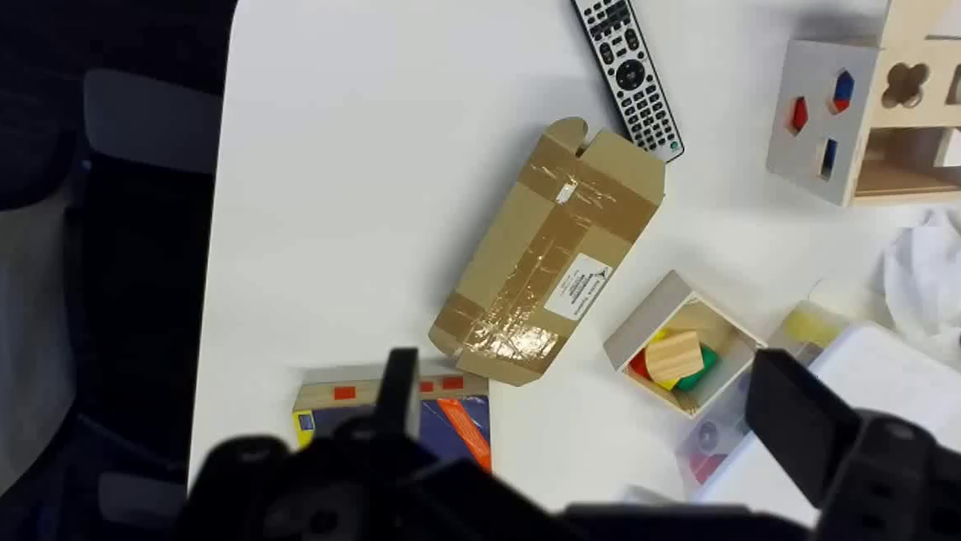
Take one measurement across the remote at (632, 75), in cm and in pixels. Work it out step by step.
Physical size ≈ 4.8 cm
Opposite edges: (609, 86), (653, 67)
Size in pixels = sqrt((653 - 609)^2 + (86 - 67)^2) = 48 px
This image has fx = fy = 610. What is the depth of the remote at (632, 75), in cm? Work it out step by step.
Distance = focal length * physical size / size in pixels = 610 * 4.8 / 48 = 61.0 cm
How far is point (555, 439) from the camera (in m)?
0.845
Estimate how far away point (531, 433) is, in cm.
83.8
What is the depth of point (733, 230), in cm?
72.7
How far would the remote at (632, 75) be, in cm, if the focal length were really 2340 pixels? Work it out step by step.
Distance = focal length * physical size / size in pixels = 2340 * 4.8 / 48 = 234.0 cm
